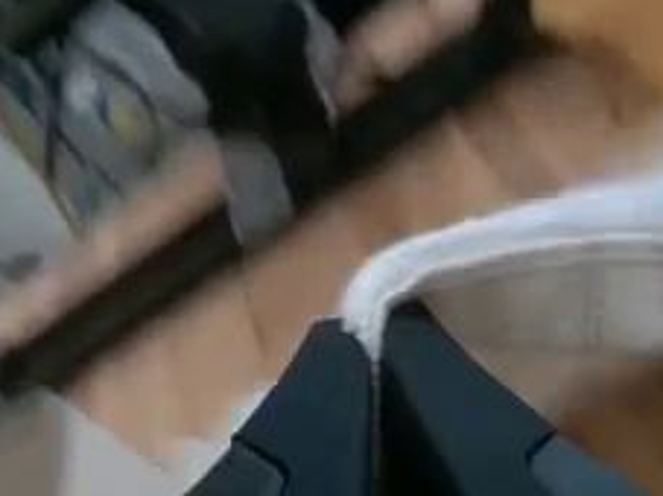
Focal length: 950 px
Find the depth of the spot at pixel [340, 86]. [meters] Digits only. 0.780
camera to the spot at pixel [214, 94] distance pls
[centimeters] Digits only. 62.7
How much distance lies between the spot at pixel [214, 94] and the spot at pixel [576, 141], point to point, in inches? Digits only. 9.3
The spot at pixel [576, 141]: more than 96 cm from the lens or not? No.
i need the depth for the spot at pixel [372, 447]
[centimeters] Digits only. 7.7
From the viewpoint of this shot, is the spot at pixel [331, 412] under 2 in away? No.
